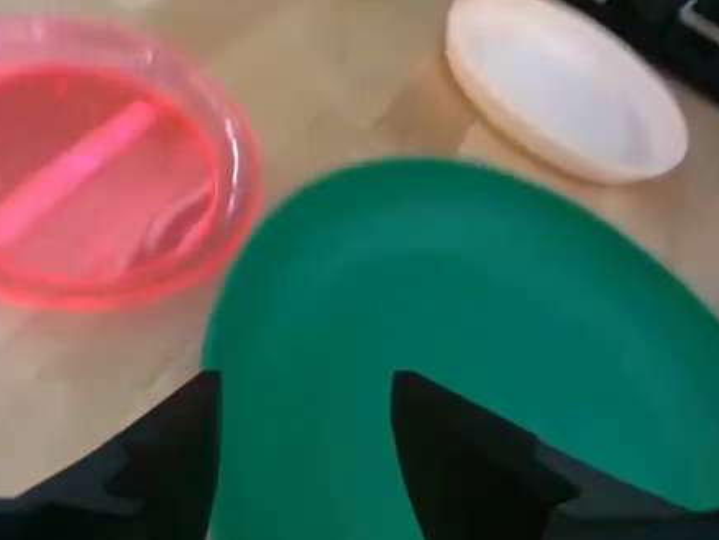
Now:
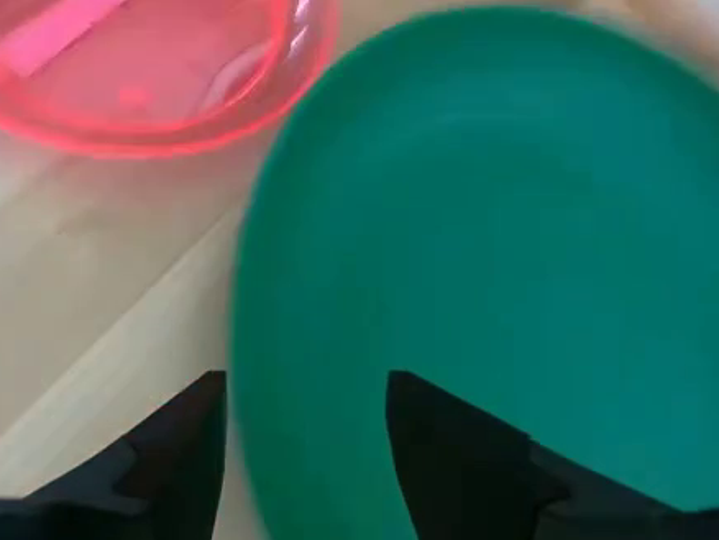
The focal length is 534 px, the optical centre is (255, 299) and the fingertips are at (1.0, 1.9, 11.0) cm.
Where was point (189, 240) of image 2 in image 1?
[151, 377]
